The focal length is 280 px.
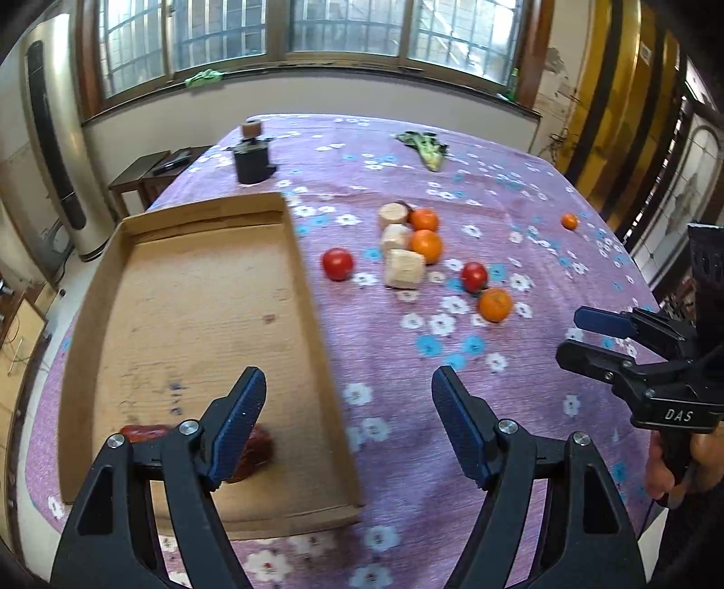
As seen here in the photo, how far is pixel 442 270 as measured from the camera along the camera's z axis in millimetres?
281

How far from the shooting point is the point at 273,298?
0.784ft

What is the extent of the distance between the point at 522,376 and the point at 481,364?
0.04 metres

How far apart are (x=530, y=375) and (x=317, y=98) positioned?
1.38 metres

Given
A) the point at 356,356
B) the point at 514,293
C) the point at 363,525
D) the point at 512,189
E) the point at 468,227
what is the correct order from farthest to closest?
the point at 512,189 → the point at 468,227 → the point at 514,293 → the point at 356,356 → the point at 363,525

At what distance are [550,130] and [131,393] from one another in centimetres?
184.4

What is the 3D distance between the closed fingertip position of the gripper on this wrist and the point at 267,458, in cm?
8.0

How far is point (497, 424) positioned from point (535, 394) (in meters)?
0.17

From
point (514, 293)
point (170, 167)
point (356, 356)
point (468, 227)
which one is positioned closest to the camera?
point (356, 356)

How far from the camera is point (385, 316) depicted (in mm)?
239

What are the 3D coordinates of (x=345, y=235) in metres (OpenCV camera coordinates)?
(-0.003, -0.068, 0.306)

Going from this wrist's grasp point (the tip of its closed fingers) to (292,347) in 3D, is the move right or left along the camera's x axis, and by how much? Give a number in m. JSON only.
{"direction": "left", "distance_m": 0.043}

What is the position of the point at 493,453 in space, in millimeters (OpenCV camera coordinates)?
(42, 46, 64)

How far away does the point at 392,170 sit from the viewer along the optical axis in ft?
1.39

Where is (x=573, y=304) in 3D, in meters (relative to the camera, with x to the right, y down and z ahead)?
(0.280, 0.009, 0.264)

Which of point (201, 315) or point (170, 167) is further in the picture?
point (170, 167)

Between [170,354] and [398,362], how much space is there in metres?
0.18

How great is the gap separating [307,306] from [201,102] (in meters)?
1.49

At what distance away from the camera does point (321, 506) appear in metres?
0.14

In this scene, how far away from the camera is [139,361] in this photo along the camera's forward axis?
177 mm

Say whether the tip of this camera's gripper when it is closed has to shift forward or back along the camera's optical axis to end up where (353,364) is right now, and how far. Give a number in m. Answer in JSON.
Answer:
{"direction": "forward", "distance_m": 0.077}

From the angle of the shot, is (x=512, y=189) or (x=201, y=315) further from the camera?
(x=512, y=189)

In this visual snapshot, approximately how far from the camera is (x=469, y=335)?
230 millimetres

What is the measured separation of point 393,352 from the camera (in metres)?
0.22

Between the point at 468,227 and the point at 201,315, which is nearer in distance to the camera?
the point at 201,315

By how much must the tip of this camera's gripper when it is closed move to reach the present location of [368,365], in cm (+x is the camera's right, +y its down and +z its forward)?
(1.5, 1.7, 7.8)

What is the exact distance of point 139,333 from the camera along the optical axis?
19.3 centimetres
